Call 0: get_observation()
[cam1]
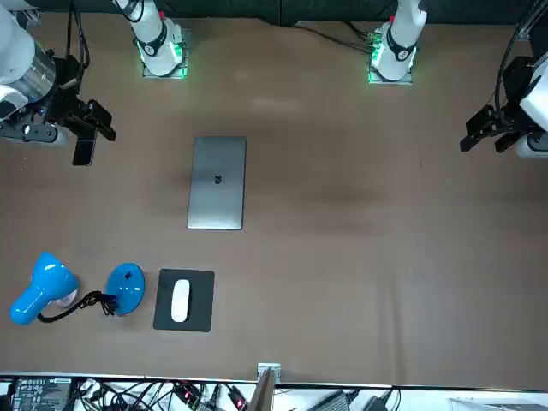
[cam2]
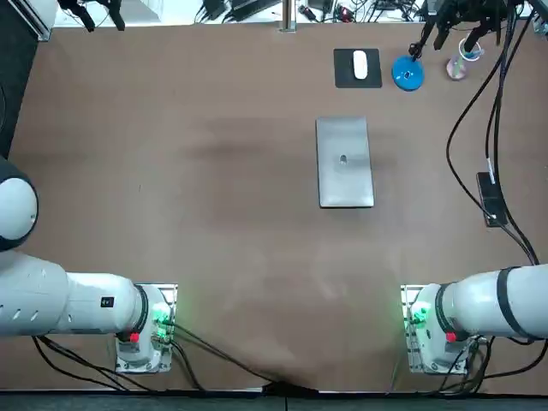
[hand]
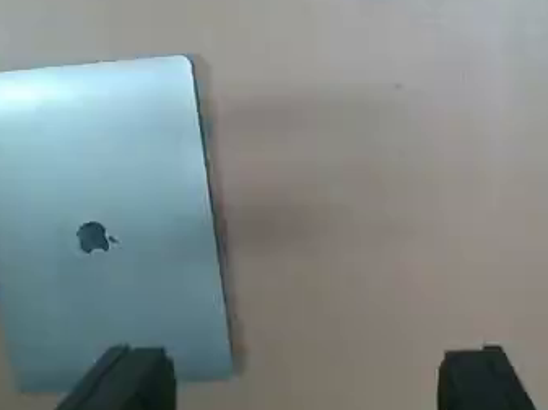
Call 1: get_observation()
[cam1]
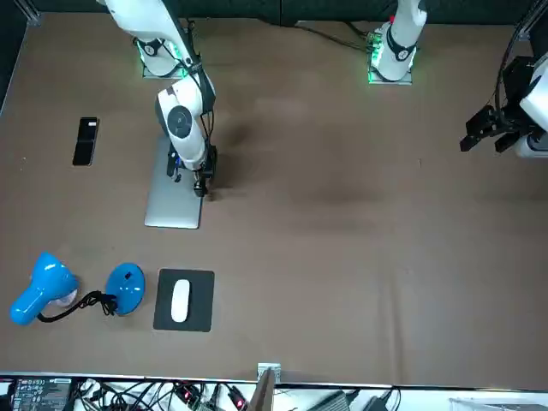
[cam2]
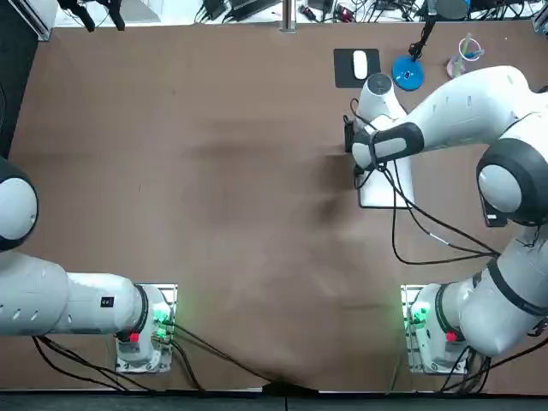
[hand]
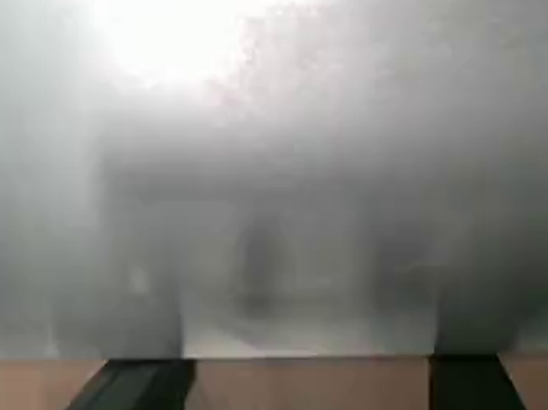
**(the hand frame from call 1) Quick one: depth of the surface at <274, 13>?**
123 millimetres.

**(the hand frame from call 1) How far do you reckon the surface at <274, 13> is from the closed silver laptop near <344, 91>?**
It's about 21 millimetres.

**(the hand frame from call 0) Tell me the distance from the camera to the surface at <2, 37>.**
Roughly 559 millimetres.

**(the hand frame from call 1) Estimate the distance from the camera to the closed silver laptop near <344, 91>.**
Its depth is about 125 millimetres.

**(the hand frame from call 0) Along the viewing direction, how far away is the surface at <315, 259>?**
Around 574 millimetres.

